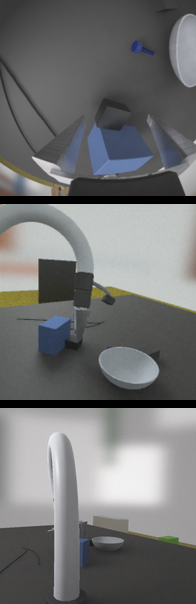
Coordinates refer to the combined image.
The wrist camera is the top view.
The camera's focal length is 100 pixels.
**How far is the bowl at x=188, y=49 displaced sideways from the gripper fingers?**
right by 178 mm

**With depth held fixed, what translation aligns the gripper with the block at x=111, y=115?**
left by 8 mm, up by 2 mm

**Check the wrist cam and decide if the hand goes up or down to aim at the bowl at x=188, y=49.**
up

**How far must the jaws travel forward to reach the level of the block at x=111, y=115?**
6 mm

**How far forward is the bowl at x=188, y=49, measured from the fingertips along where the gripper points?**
72 mm

